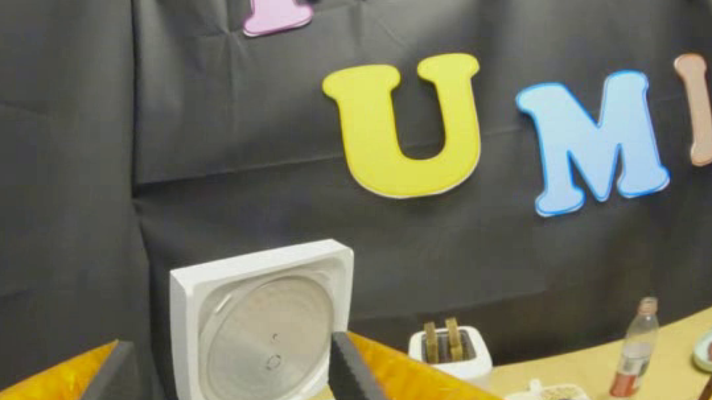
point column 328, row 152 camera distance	956 mm
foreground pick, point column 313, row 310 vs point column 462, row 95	Point column 313, row 310
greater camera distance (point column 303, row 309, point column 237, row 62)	Point column 237, row 62
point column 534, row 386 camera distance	746 mm
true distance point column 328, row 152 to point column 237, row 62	370 mm
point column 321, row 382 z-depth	582 mm
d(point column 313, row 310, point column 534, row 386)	559 mm
